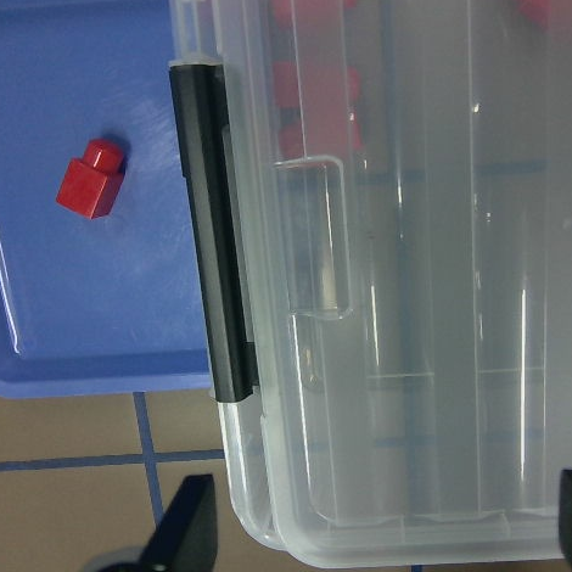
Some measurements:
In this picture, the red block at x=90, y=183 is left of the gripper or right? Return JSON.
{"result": "left"}
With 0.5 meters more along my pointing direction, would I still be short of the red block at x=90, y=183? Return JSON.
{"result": false}
